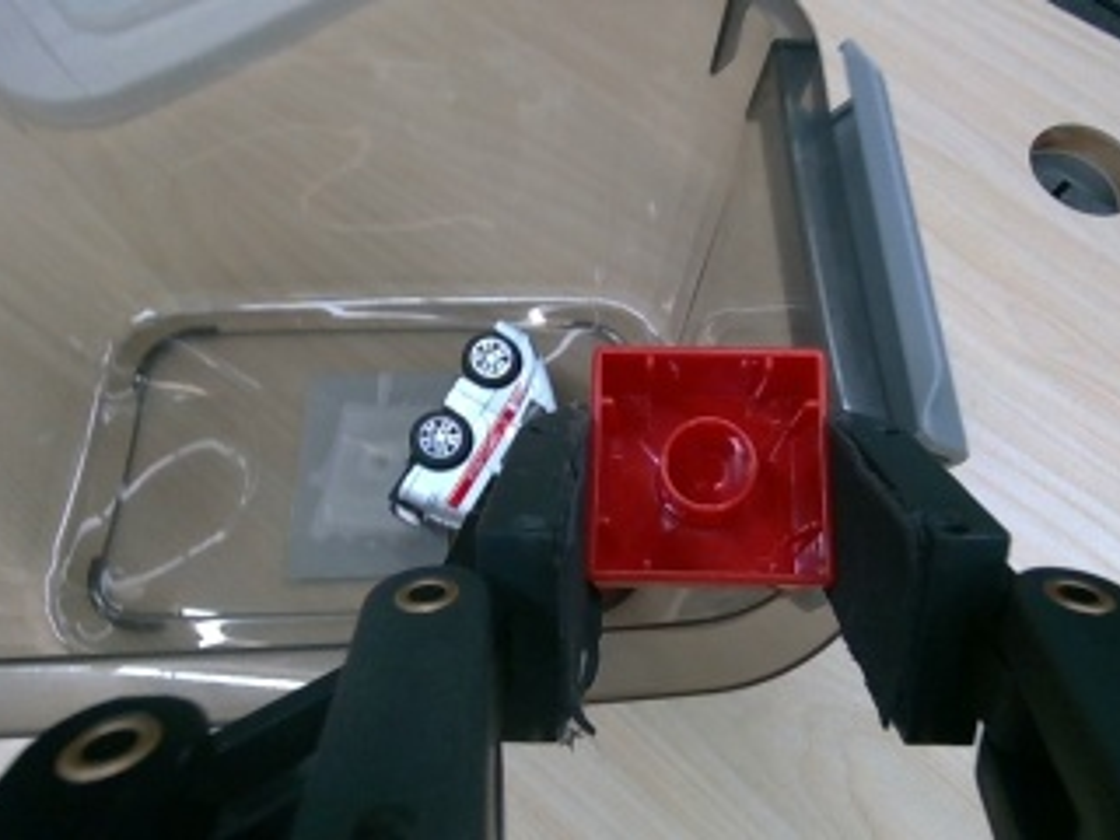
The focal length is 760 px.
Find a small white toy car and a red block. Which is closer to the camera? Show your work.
Small white toy car: at (463, 435), depth ≈ 21.1 cm
Red block: at (708, 502), depth ≈ 10.2 cm
Compare the depths: 10.2 < 21.1
Closer: red block
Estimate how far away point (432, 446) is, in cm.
20.7
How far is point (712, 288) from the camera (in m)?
0.221
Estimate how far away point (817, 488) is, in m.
0.099
